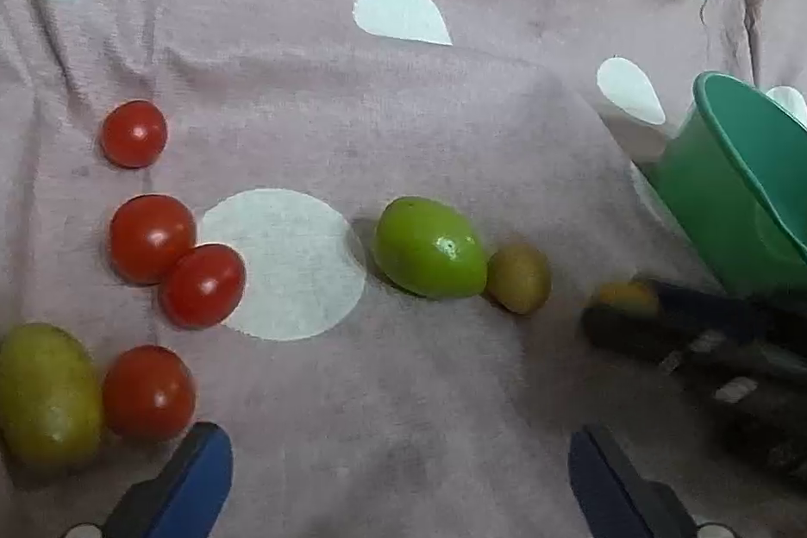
In which direction, left or right, would the green bowl at (763, 201) travel across the frame if it were brought toward the middle? left
If only the left half of the picture were kept, would the part of the green bowl at (763, 201) be cropped out? yes
